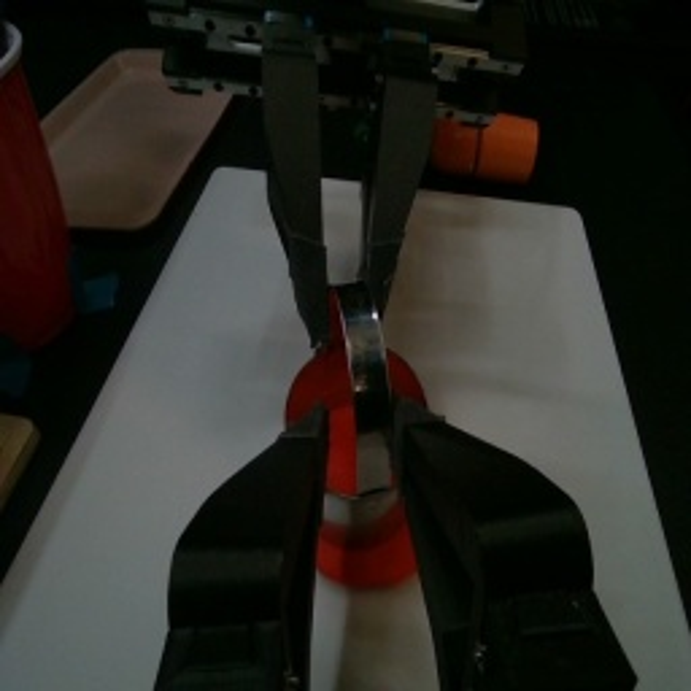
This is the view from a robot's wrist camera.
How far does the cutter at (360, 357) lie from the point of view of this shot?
12.3 cm
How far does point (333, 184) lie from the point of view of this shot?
30.4 cm
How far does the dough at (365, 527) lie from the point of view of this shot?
15.0 cm
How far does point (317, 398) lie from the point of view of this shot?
15.5 cm
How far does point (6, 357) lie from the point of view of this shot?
21.4 cm
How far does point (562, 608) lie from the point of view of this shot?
7.0 cm
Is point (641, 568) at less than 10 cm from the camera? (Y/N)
N
